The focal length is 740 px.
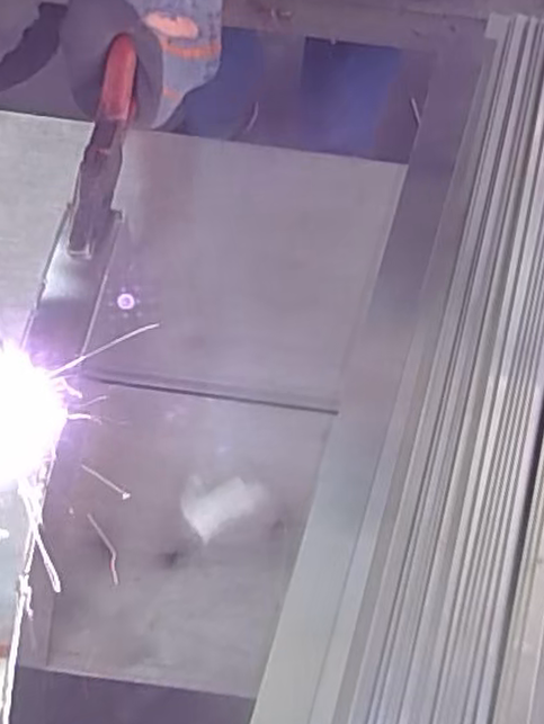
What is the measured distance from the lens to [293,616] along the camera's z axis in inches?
15.48

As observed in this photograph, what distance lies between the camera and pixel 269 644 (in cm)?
39.2

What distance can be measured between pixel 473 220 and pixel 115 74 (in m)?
0.213

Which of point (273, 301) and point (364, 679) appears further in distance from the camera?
point (273, 301)

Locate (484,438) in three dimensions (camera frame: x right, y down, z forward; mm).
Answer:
(115, 40, 394)

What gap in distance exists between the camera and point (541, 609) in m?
0.382

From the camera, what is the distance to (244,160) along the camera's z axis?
0.435 m

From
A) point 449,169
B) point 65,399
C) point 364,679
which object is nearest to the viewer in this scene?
point 65,399

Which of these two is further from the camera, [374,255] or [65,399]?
[374,255]

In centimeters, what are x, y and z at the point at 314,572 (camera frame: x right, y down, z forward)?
(2.4, 11.0, 39.6)

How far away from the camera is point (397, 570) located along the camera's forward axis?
1.280 ft

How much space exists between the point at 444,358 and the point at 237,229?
14.1cm

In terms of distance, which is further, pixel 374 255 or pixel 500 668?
pixel 374 255

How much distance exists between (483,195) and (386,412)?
0.138 m

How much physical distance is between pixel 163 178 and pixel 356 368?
0.157 m

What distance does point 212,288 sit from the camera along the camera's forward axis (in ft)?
1.401

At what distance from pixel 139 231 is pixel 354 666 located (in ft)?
0.861

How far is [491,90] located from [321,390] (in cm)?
20.7

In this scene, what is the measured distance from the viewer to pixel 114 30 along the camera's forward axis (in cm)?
38.4

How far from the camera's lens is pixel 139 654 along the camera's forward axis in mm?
392

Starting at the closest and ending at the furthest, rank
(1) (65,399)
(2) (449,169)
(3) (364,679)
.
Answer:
1. (1) (65,399)
2. (3) (364,679)
3. (2) (449,169)

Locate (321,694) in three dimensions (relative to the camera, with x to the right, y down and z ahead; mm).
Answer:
(26, 168, 385)

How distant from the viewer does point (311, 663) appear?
38.8cm
